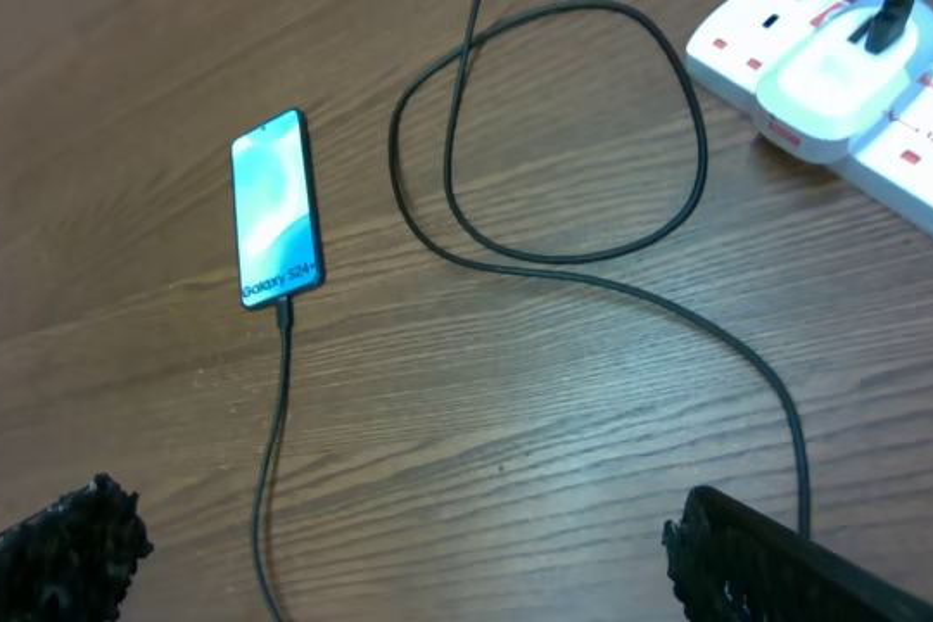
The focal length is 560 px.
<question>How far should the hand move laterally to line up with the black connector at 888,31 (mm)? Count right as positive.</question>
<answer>195</answer>
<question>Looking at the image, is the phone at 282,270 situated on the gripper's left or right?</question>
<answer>left</answer>
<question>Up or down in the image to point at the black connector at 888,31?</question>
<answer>up</answer>
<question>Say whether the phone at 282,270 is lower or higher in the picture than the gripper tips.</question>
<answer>Higher.</answer>
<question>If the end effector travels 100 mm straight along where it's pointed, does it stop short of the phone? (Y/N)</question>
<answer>Y.</answer>
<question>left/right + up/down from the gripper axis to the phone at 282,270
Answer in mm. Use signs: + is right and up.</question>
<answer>(-102, -79)</answer>
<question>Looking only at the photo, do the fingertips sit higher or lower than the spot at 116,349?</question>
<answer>Lower.</answer>
